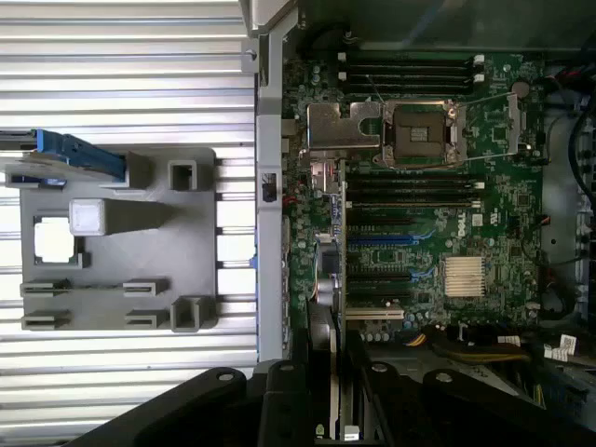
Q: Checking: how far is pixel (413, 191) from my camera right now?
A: 40.1 centimetres.
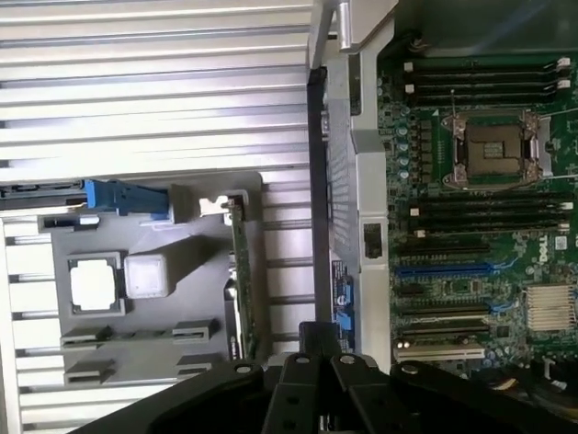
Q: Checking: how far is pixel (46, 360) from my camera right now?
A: 38.1 centimetres.
